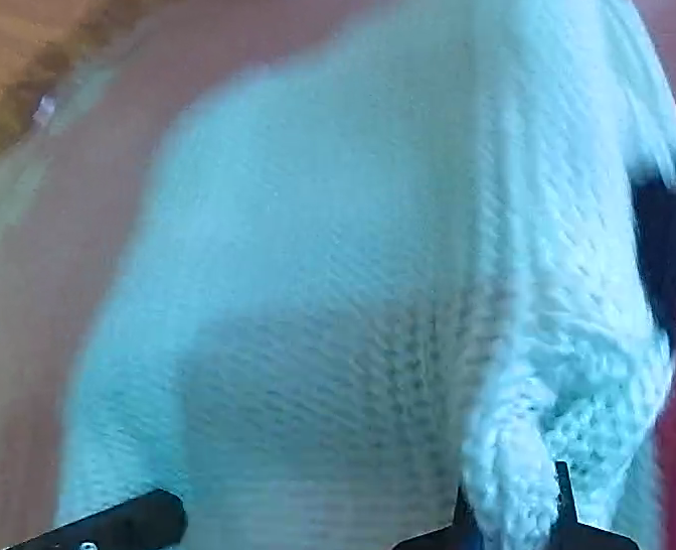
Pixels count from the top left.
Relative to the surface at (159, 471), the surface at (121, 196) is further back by 24 cm.
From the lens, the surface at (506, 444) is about 10 cm away.
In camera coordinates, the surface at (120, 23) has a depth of 64 cm.
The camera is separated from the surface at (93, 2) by 61 cm.
